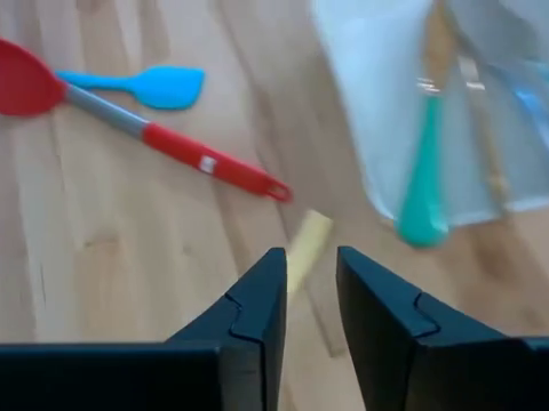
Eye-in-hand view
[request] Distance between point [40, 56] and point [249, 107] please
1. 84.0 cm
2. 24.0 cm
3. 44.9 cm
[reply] 2. 24.0 cm
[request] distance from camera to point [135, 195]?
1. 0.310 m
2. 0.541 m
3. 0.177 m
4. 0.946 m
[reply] 1. 0.310 m
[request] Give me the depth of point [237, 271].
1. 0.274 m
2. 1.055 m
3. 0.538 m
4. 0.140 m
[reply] 1. 0.274 m
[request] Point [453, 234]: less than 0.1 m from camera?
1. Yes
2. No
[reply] 2. No
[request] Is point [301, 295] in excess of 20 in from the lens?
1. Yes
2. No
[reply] 2. No
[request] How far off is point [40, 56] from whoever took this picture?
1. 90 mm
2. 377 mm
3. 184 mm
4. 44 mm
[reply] 2. 377 mm
